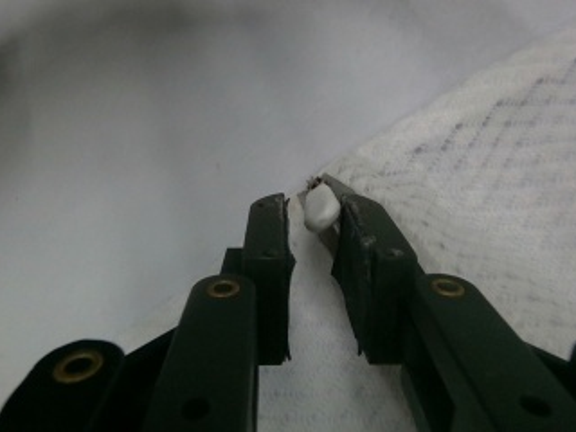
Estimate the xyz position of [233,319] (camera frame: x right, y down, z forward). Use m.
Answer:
(-0.009, 0.017, 0.065)

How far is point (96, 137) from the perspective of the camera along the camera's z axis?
0.165 m

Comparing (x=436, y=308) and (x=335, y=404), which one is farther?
(x=335, y=404)

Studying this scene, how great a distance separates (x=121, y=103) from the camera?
17.0 centimetres

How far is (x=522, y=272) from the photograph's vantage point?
0.107m

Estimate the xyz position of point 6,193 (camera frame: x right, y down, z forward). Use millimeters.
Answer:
(-120, -10, 166)

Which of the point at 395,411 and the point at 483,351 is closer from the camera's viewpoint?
the point at 483,351

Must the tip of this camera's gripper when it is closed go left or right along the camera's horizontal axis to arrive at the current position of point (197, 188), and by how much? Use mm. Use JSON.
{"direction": "left", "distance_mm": 43}

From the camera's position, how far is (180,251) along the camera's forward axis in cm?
13.6

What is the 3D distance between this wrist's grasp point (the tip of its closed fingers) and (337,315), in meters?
0.021

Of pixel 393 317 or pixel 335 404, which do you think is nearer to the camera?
pixel 393 317

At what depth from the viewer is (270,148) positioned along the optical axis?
14.4 centimetres

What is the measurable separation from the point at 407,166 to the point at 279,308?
0.065 m

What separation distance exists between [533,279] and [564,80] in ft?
0.219

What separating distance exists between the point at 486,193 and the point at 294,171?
6.2 cm

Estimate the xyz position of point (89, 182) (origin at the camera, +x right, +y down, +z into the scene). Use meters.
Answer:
(-0.080, -0.013, 0.157)

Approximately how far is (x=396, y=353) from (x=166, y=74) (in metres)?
0.149

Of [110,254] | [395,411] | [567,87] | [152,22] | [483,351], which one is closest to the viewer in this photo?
[483,351]

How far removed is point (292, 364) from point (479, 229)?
6.8 centimetres

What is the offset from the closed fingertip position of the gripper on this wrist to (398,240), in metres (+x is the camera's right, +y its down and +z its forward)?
(0.013, -0.004, -0.032)

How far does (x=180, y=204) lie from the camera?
14.3 cm

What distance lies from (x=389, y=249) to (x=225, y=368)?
0.128 ft

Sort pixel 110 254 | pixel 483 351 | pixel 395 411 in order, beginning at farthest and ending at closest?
pixel 110 254, pixel 395 411, pixel 483 351

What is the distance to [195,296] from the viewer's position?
7.1cm

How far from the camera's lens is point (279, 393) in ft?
0.362

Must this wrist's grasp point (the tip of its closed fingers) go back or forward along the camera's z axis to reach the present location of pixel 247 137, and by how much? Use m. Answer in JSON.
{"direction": "forward", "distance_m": 0.036}

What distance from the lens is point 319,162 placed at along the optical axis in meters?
0.138
